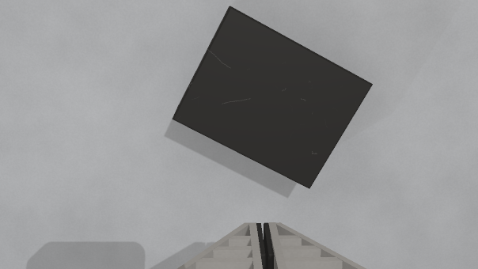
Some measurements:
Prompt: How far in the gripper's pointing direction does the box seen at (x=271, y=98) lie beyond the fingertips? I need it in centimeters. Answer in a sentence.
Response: Moving straight along its axis, the tool tip reaches the level of the box seen at (x=271, y=98) after 6.7 cm.

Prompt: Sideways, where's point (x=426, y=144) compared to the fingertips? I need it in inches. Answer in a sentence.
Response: To be in line with point (x=426, y=144), the fingertips should slide 3.6 in right.

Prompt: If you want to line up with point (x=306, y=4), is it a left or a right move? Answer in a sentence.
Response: To line up with point (x=306, y=4), the gripper must shift right.

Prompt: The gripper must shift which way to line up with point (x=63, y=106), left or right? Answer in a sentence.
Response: In this image, point (x=63, y=106) sits on the gripper's left.

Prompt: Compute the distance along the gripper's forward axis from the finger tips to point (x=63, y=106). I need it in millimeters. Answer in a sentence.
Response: Only counting the approach direction, point (x=63, y=106) is forward of the fingertip plane by 98 mm.

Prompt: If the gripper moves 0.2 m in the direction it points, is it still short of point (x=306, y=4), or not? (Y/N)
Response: N.

